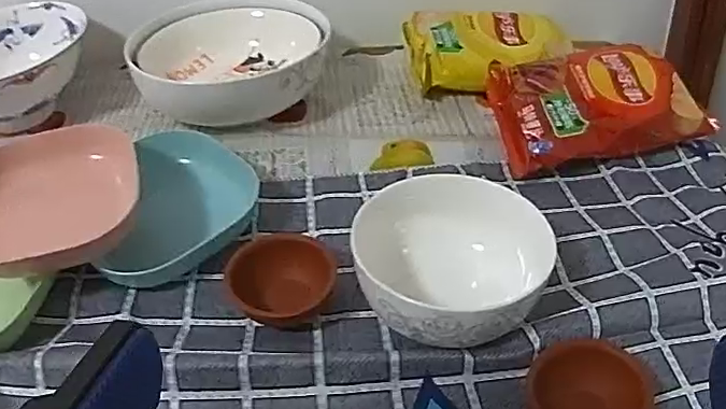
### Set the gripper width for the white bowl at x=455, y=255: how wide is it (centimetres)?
12.2 cm

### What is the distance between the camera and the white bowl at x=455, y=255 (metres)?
0.435 m

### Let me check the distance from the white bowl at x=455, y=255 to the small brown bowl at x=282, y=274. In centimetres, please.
11.6 cm

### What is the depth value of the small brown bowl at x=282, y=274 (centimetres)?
42.7 cm

